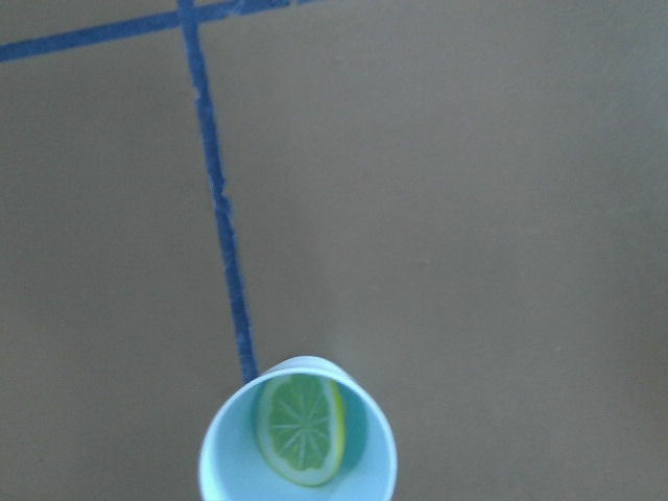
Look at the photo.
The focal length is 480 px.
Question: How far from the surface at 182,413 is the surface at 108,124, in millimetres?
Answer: 169 millimeters.

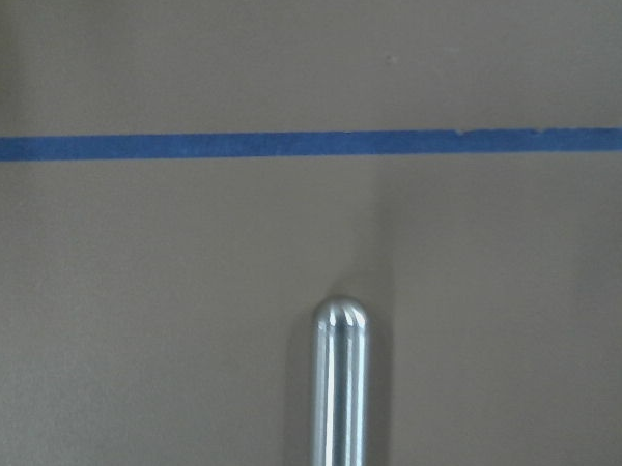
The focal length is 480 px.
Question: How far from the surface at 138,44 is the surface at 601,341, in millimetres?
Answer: 232 millimeters.

